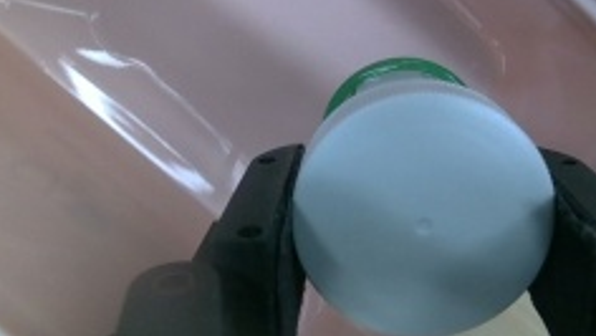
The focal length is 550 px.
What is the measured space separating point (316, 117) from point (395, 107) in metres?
0.172

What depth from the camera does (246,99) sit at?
10.02 inches

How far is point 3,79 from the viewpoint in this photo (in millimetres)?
244

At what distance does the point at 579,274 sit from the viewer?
0.242 ft

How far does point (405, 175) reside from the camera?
0.082 m

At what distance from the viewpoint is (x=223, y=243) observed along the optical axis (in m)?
0.075

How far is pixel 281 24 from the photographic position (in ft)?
0.800

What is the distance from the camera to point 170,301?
0.068m

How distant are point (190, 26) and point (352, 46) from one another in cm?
7.3

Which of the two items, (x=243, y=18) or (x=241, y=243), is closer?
(x=241, y=243)

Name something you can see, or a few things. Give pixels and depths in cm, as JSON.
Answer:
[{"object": "white-capped bottle", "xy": [423, 226], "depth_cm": 8.3}]

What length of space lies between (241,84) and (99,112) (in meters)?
0.068

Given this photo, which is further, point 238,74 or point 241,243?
point 238,74

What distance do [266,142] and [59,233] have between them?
0.322 feet

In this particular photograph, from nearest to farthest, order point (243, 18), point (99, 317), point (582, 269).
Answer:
point (582, 269), point (99, 317), point (243, 18)

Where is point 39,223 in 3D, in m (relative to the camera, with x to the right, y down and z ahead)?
(-0.083, 0.018, 0.189)

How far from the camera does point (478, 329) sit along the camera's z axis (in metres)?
0.266

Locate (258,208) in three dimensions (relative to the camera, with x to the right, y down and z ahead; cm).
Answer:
(-0.6, 0.6, 8.3)
